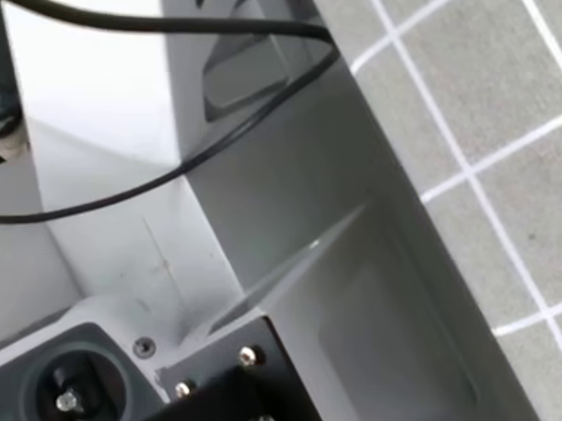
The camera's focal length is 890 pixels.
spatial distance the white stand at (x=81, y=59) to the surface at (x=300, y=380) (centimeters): 22.9
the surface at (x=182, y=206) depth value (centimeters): 50.4
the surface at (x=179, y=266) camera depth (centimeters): 51.6
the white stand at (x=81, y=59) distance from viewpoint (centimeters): 47.5
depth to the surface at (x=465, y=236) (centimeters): 29.3
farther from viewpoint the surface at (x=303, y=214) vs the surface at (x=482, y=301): surface at (x=303, y=214)
